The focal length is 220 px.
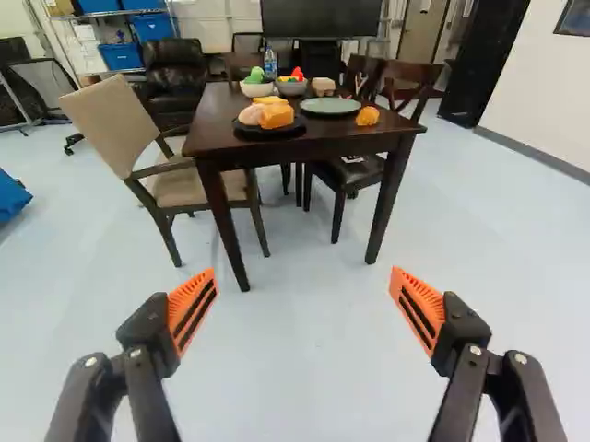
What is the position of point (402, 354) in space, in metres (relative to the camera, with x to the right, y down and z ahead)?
(0.399, 0.503, 0.884)

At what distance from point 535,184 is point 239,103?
8.445 ft

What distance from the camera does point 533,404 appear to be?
0.269ft

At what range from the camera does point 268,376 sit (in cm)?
82.3

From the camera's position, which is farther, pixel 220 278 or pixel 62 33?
pixel 62 33

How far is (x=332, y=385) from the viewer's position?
80.6 cm

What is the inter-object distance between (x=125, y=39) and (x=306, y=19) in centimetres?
280.3

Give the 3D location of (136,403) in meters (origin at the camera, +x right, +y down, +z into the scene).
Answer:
(-0.066, 0.069, 0.085)

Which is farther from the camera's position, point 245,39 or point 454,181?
point 245,39

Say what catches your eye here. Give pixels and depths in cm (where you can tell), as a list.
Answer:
- empty green plate [331,105]: 95.3 cm
- black plate [269,132]: 68.7 cm
- croissant [368,116]: 75.2 cm
- dark table [222,133]: 70.1 cm
- bottle [269,63]: 112.0 cm
- beige armchair [171,176]

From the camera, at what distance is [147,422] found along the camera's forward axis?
7.9cm

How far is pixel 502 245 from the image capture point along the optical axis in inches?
53.87

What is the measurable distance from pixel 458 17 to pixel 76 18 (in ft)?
19.188

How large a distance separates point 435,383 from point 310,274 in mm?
673

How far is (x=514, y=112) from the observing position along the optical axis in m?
2.488

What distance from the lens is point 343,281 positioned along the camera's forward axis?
1141 millimetres

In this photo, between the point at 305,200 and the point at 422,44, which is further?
the point at 422,44

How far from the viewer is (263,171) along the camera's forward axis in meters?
2.052
